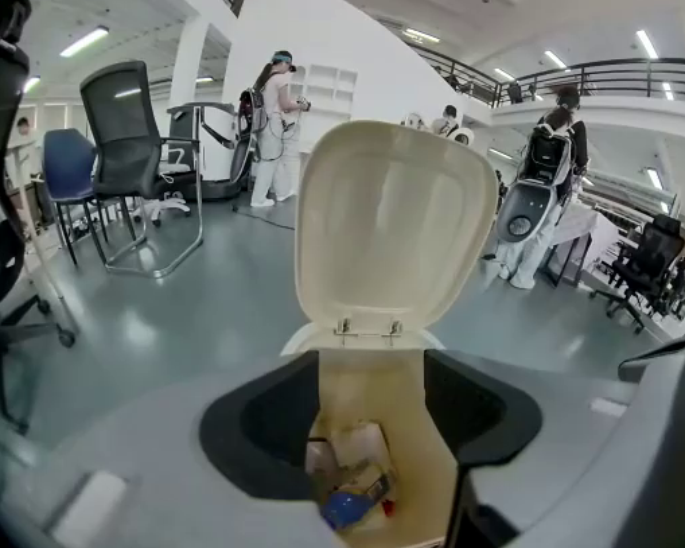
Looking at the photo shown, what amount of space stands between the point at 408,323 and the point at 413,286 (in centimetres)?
6.1

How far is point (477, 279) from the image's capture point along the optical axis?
1257 mm

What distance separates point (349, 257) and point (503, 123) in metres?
6.19

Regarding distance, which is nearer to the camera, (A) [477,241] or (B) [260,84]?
(A) [477,241]

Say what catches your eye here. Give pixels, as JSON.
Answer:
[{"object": "railed mezzanine", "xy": [670, 77]}, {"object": "trash", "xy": [346, 502]}]

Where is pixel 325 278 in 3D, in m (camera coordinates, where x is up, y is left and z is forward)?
(-0.004, 0.019, 0.220)

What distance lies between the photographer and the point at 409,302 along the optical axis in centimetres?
24.8

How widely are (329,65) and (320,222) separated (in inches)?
140.28

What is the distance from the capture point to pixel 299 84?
2227mm

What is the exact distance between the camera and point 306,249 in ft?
0.63

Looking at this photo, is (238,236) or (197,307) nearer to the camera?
(197,307)

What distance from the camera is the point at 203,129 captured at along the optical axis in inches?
63.84

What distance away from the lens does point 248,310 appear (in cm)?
83.0

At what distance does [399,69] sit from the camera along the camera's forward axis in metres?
2.18

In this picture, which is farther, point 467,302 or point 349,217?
point 467,302

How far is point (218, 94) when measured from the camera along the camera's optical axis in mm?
3659

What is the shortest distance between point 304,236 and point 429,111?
386.0cm

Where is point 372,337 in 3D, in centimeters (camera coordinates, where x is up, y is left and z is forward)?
(-8.4, -3.7, 26.1)
